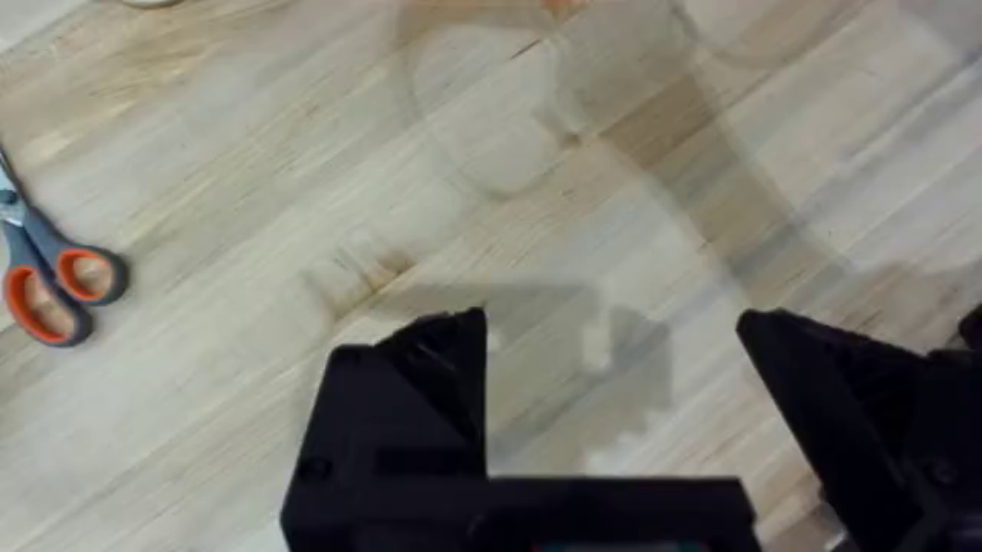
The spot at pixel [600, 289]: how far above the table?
0.0cm
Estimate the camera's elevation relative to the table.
42.4cm
